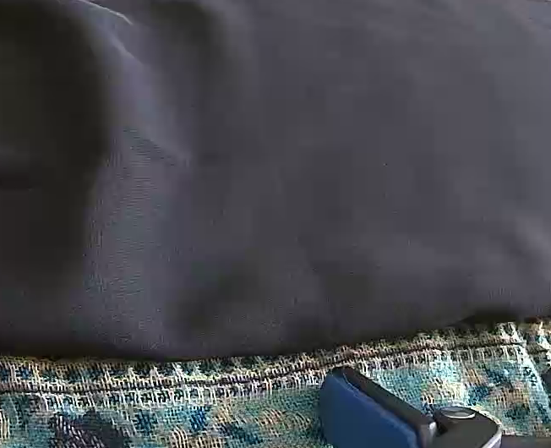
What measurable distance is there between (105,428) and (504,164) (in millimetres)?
156

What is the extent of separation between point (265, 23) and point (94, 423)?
0.162m

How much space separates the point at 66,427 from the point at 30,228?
5.2 centimetres

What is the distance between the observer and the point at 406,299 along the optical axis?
165 millimetres

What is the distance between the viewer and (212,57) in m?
0.218

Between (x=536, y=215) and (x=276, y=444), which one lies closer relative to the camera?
(x=276, y=444)

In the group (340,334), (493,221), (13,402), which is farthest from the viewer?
(493,221)

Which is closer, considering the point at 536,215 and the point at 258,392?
the point at 258,392

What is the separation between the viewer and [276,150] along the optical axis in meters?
0.195

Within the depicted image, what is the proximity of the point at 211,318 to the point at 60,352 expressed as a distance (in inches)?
1.47

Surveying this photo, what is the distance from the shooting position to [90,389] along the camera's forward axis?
0.460 ft

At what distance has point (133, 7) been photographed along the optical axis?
0.229 m

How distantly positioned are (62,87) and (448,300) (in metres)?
0.131

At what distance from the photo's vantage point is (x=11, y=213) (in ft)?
0.508

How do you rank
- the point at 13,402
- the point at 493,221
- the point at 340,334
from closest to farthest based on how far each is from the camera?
the point at 13,402
the point at 340,334
the point at 493,221

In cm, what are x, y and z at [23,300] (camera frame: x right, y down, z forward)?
(-5.9, 1.8, 14.0)

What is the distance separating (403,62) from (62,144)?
13.5 cm

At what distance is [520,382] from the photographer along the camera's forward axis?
167mm

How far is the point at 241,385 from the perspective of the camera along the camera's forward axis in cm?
14.9

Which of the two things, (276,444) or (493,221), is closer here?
(276,444)

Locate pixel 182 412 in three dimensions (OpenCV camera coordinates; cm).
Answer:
(-2.1, 4.5, 14.3)

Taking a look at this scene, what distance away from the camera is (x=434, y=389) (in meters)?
0.161

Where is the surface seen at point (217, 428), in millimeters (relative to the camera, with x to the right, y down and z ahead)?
(-12, 49, 144)
